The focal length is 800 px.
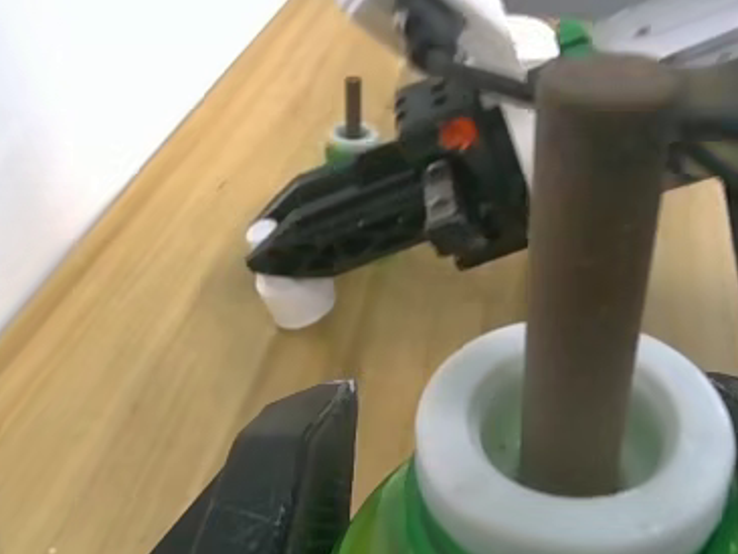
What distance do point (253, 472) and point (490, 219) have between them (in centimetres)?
19.8

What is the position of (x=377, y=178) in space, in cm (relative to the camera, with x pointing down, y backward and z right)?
(-3.4, -28.6, 0.3)

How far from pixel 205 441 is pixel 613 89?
0.809 feet

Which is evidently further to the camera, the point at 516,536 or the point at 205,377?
the point at 205,377

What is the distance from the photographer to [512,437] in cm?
7.0

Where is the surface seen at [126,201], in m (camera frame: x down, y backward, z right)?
(-0.035, -0.393, -0.113)

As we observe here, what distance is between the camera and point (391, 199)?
0.913 ft

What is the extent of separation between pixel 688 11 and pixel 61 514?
0.26 meters

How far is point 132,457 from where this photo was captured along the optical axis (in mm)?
274

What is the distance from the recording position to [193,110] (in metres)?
0.46

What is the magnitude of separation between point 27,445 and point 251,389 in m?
0.08

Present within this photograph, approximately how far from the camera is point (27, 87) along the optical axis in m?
0.33

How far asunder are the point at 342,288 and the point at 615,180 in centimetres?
28.7

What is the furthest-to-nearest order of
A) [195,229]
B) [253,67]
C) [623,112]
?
[253,67] > [195,229] > [623,112]

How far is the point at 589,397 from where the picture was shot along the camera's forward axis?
0.06 m

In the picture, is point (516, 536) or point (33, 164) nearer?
point (516, 536)

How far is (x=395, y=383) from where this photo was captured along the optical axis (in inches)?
11.51

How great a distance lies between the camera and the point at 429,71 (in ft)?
0.78

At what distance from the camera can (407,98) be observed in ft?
0.88

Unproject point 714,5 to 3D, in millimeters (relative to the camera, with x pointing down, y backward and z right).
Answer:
(-87, -250, 110)

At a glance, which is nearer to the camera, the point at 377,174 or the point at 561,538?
the point at 561,538

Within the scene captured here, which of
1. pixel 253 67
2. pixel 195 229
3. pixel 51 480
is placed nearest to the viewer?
pixel 51 480

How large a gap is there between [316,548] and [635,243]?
0.128 feet
